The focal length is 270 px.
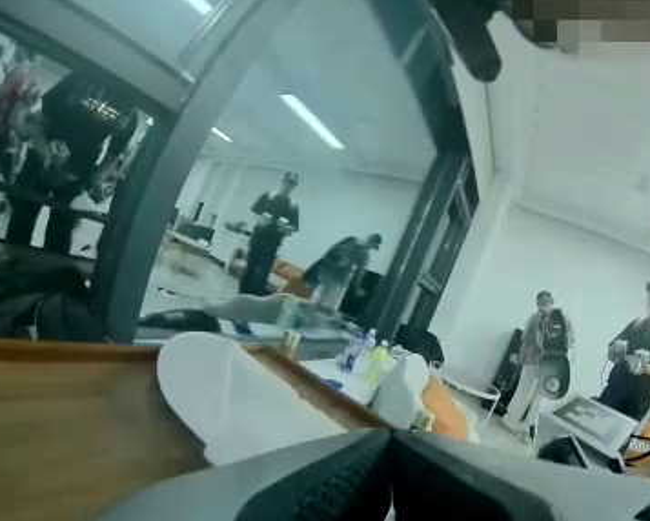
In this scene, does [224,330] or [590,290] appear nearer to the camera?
[224,330]

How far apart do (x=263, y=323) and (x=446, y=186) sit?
5.450ft

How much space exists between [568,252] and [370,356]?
330.5 centimetres

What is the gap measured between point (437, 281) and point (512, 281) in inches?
51.23

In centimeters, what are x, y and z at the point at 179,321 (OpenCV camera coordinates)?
(-52.6, 20.3, 94.4)

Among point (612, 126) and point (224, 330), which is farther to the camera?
point (612, 126)

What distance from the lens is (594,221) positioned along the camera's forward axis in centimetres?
252.5

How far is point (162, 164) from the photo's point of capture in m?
0.561

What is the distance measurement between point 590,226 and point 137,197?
428.7cm

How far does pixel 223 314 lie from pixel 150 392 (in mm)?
1400

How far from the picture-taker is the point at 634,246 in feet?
7.240

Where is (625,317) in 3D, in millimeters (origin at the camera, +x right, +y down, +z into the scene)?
(3636, 584, 2086)

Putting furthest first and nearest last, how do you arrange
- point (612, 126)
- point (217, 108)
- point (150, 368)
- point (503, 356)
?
1. point (503, 356)
2. point (612, 126)
3. point (217, 108)
4. point (150, 368)

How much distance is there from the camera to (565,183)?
249.0cm

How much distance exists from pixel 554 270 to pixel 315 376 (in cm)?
377.4

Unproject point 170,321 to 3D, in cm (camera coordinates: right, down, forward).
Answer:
(-54.7, 19.7, 91.9)

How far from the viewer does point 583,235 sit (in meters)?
2.649

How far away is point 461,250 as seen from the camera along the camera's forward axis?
2670 mm

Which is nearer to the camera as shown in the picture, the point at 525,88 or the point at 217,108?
the point at 217,108

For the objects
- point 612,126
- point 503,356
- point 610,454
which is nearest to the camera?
point 610,454

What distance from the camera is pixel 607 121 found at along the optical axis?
148.1 centimetres

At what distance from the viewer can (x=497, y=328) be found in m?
2.943

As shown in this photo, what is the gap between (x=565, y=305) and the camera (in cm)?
256.9
